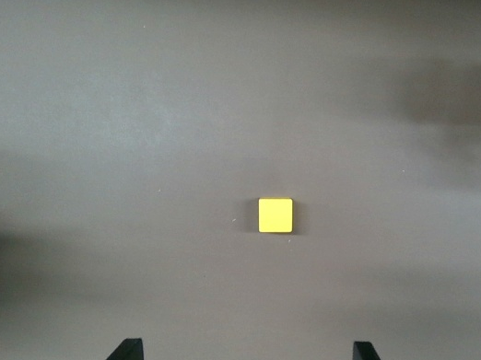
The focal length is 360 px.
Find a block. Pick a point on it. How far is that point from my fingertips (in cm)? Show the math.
Where the fingertips would meet: at (251, 350), depth ≈ 16.4 cm
Block: at (275, 214), depth ≈ 53.9 cm
Ahead = object depth - fingertip depth = 53.9 - 16.4 = 37.5 cm
Right of the fingertips ≈ 1.2 cm
Down from the fingertips ≈ -6.8 cm
Straight-line distance = sqrt(ahead^2 + right^2 + down^2) = sqrt(37.5^2 + 1.2^2 + (-6.8)^2) = 38.1 cm
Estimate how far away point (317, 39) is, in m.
0.549
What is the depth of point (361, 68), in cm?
55.3
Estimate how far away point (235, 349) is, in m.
0.613
